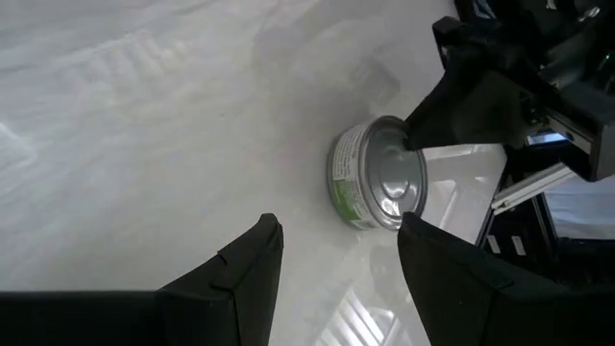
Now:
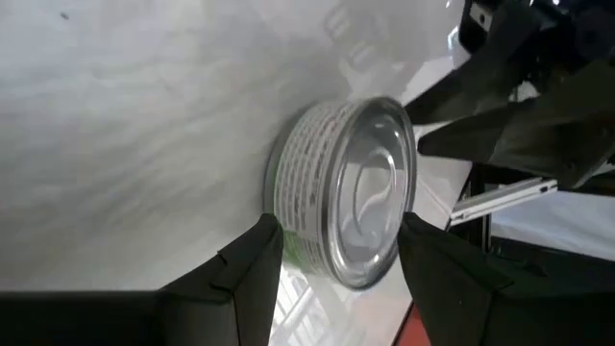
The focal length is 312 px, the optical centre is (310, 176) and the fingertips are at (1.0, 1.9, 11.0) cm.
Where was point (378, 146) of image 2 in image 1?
[388, 145]
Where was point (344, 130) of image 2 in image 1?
[362, 140]
